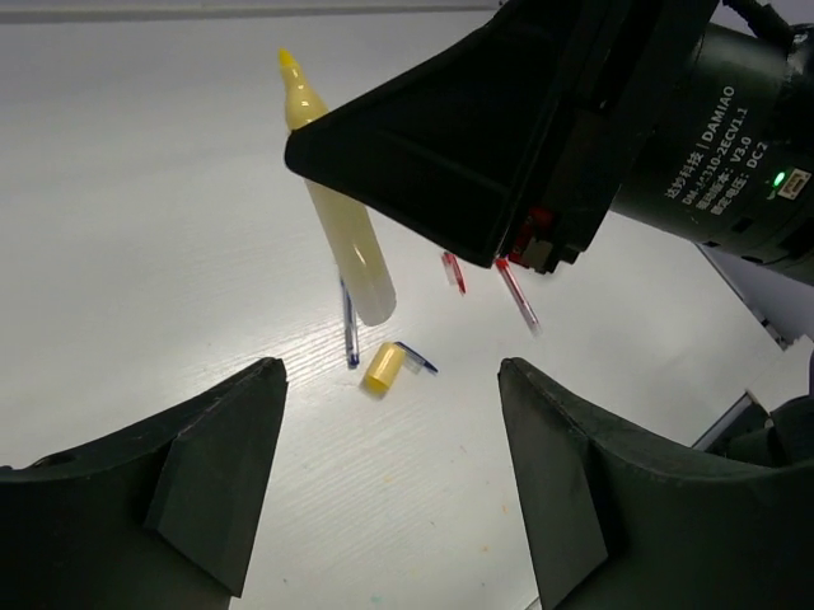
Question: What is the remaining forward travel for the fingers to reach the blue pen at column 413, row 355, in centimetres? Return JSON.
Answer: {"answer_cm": 17.8}

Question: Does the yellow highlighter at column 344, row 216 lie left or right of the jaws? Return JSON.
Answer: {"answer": "left"}

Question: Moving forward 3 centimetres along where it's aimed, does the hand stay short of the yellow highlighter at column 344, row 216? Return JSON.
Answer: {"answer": true}

